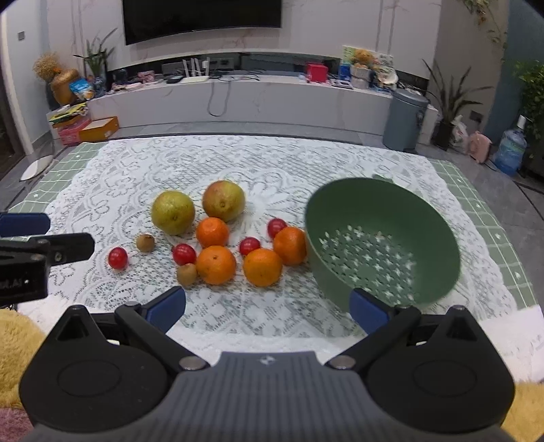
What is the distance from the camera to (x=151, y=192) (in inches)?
17.17

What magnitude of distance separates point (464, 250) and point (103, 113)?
2.41 metres

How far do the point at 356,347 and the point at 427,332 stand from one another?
3.6 cm

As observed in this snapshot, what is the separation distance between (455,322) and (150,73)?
234.9cm

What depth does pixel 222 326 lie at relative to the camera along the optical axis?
0.874ft

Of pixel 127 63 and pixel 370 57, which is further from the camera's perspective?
pixel 127 63

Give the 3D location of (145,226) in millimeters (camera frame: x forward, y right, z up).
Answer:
(375, -197, 4)

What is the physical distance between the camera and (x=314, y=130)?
1651 millimetres

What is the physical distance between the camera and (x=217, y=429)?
0.04 metres

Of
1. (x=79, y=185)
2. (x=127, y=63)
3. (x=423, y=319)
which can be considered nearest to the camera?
(x=423, y=319)

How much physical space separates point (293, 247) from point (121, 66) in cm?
235.8

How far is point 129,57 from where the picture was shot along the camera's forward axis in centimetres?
155.5

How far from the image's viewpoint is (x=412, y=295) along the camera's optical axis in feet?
0.95

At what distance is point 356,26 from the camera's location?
1.32 m

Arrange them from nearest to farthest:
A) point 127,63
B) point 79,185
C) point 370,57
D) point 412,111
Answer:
1. point 79,185
2. point 412,111
3. point 370,57
4. point 127,63

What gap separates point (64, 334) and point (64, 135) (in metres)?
2.47

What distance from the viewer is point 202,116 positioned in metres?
1.70

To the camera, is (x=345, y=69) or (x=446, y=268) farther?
(x=345, y=69)

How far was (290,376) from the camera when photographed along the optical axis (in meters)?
0.05

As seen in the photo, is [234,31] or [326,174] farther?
[234,31]

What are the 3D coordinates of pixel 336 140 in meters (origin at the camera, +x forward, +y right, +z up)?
(1.561, 0.443, 0.578)

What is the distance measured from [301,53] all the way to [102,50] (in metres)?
1.73

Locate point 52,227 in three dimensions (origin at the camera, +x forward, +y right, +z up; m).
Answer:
(0.366, -0.424, 0.002)
